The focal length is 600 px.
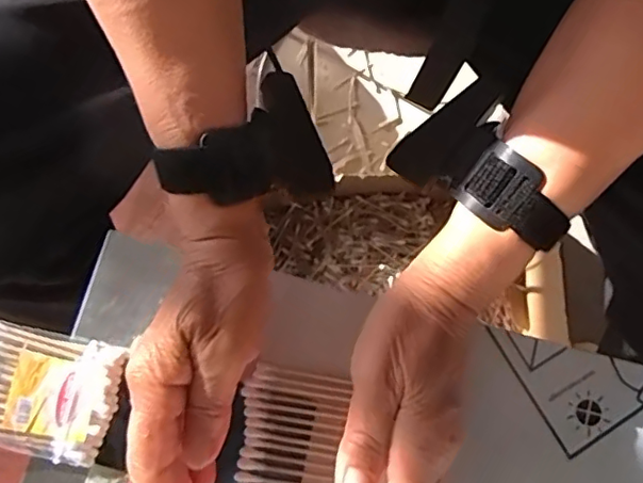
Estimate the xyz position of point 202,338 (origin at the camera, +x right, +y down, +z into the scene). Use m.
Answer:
(-0.052, 0.043, 0.274)

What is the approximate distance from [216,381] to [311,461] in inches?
3.71

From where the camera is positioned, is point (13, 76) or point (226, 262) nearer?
point (226, 262)

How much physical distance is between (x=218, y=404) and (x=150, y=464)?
3.8cm

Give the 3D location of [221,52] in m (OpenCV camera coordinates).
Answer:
(-0.046, -0.088, 0.279)

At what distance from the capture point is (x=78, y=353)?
33.9 cm

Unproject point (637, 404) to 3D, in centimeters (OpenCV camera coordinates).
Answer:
(17.8, 9.1, 34.0)

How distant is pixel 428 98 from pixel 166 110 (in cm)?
22.3

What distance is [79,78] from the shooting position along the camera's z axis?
34.7cm

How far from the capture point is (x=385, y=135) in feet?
2.76

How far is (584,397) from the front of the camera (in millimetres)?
341

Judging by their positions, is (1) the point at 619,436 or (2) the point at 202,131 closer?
(2) the point at 202,131

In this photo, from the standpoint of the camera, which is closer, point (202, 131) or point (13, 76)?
point (202, 131)

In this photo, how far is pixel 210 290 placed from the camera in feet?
0.93

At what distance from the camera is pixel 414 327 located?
284 mm

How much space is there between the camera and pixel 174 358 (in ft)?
0.90

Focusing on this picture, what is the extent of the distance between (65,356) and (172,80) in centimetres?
16.6

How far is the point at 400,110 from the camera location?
839mm

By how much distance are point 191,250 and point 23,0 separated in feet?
0.57

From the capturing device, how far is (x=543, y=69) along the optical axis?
0.28m
